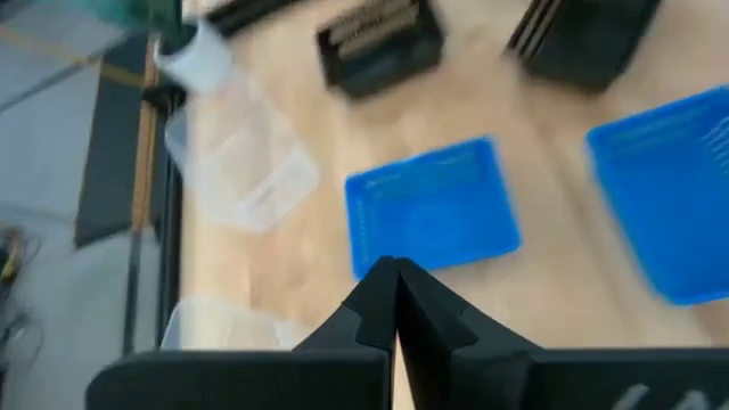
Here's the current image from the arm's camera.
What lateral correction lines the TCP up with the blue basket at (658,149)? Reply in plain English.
The left/right displacement of the blue basket at (658,149) relative to the tool tip is 26cm to the right.

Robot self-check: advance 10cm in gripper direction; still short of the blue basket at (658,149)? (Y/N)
Y.

